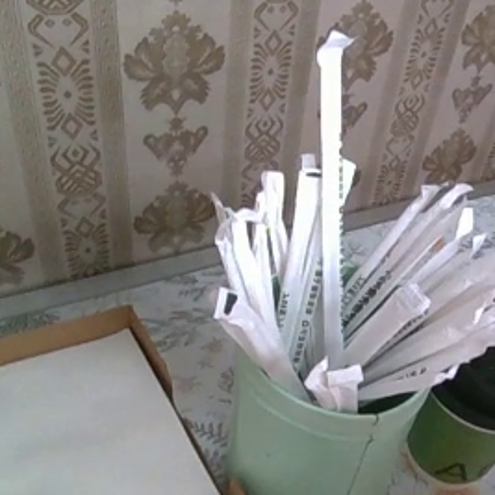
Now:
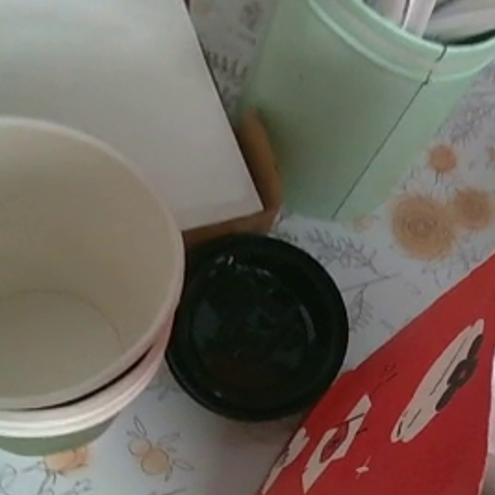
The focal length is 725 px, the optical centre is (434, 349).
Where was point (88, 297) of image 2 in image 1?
out of view
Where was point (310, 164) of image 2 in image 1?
out of view
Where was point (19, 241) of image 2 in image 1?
out of view
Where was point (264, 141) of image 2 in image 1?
out of view
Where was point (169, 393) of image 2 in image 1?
out of view
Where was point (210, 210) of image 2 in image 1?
out of view
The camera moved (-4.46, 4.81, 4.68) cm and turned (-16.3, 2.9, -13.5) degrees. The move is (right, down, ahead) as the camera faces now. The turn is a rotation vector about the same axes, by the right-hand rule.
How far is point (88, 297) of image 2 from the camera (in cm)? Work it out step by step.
Match in image 1: out of view, so can't triangulate
Estimated depth: about 30.1 cm
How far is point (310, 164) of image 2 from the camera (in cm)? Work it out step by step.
Match in image 1: out of view, so can't triangulate
Estimated depth: about 38.0 cm
